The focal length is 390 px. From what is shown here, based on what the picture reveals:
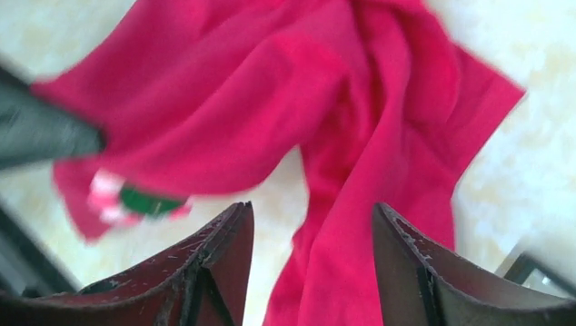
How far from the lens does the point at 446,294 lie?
0.07 m

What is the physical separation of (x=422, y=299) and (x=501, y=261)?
0.23 meters

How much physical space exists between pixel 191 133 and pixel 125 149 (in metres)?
0.04

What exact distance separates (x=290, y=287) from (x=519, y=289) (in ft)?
0.80

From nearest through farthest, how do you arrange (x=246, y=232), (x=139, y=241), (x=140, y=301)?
1. (x=140, y=301)
2. (x=246, y=232)
3. (x=139, y=241)

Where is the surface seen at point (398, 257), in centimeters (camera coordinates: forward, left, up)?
(10.4, -3.0, -2.5)

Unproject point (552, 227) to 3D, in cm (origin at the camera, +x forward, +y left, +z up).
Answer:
(26.4, -18.8, -4.6)

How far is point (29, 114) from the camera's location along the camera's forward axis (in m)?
0.18

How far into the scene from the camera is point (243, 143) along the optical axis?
242 millimetres

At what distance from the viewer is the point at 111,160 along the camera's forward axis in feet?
0.70

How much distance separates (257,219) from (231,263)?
0.21m

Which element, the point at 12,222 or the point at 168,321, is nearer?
the point at 168,321

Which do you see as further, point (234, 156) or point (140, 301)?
point (234, 156)

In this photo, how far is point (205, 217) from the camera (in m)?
0.34

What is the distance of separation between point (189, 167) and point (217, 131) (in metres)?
0.03

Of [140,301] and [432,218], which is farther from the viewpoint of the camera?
[432,218]

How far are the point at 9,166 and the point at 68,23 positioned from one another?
0.27 m

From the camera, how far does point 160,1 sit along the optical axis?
1.005 feet

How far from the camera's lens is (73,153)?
18.8 centimetres

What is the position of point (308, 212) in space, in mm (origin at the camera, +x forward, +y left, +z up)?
(309, -17, -38)

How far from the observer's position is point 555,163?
266 mm

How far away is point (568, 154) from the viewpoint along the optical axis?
26.4 cm

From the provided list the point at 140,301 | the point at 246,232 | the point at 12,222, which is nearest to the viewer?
the point at 140,301
